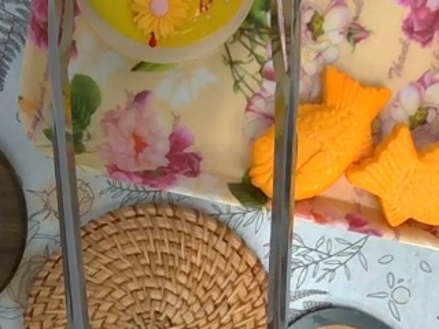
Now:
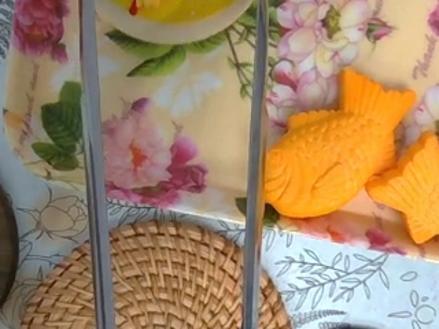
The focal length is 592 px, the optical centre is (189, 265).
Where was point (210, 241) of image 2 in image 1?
[204, 223]
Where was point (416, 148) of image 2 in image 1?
[390, 138]
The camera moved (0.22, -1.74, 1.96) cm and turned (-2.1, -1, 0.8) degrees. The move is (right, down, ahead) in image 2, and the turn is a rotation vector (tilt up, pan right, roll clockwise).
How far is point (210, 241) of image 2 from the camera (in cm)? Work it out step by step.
In image 1: (204, 223)
Lens distortion: small
Corrected for the turn = (204, 223) rotated by (2.1, 1, -0.8) degrees = (214, 201)
Disparity in y = 201 - 241 = -40 px
Pixels from centre = 201 - 265 = -64 px
Depth = (focal length * move down - pixels from centre * move ahead) / disparity = (592 * (-1.74) - (-64) * 1.96) / (-40) = (-1030.08 - (-125.44)) / (-40) = -904.64 / (-40) = 22.6 cm
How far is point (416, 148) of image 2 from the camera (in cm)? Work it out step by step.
In image 1: (390, 138)
Lens distortion: small
Corrected for the turn = (390, 138) rotated by (2.1, 1, -0.8) degrees = (401, 111)
Disparity in y = 111 - 148 = -37 px
Pixels from centre = 111 - 265 = -154 px
Depth = (focal length * move down - pixels from centre * move ahead) / disparity = (592 * (-1.74) - (-154) * 1.96) / (-37) = (-1030.08 - (-301.84)) / (-37) = -728.24 / (-37) = 19.7 cm
